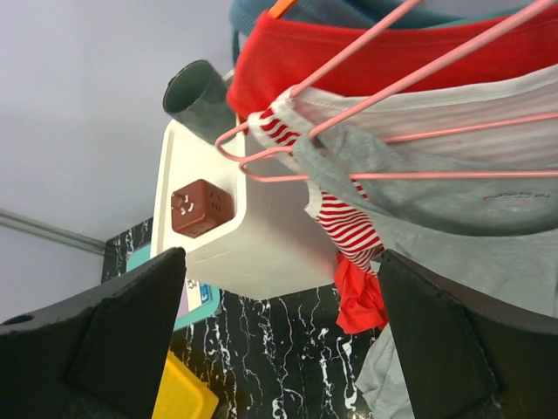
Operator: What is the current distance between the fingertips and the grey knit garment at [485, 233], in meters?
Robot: It measures 0.189 meters.
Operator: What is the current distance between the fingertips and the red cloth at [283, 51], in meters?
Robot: It measures 0.119 meters.
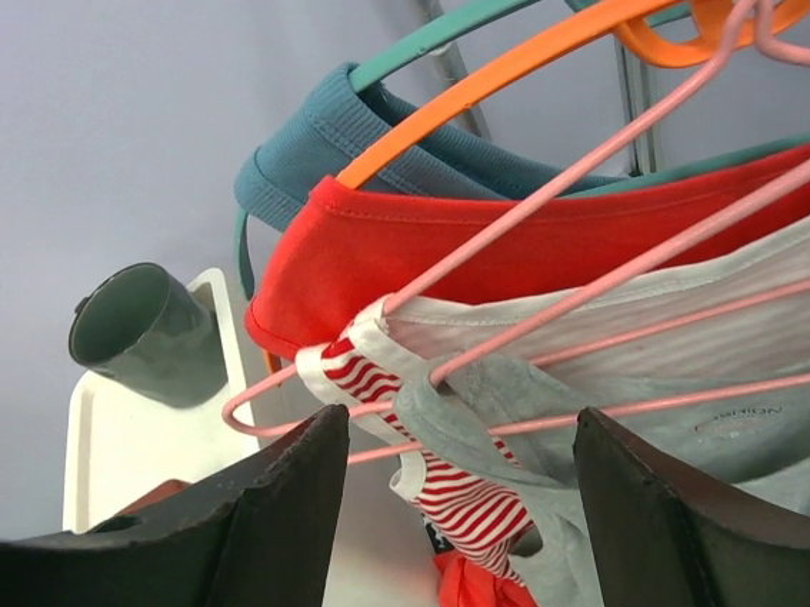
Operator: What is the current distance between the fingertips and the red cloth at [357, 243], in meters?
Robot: It measures 0.071 meters.
